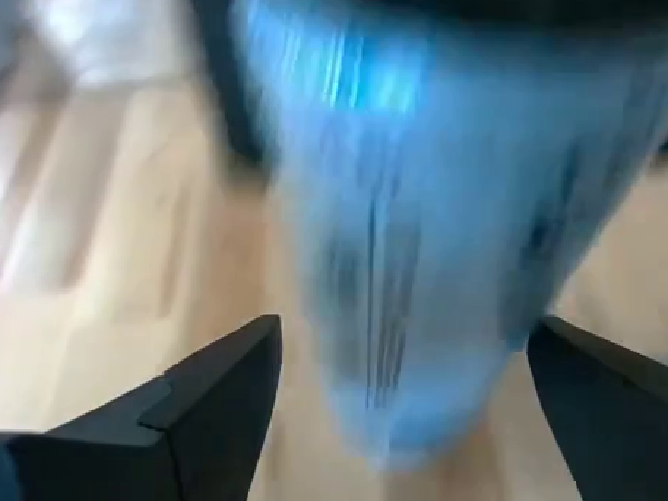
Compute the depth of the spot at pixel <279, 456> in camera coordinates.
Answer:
Approximately 181mm
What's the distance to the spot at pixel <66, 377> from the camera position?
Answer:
Approximately 210mm
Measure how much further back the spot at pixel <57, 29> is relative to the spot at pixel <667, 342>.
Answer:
Approximately 187mm
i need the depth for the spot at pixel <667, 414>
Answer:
Approximately 61mm
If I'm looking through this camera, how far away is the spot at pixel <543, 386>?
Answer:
Approximately 95mm
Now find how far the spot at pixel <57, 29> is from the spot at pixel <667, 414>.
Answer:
Approximately 444mm
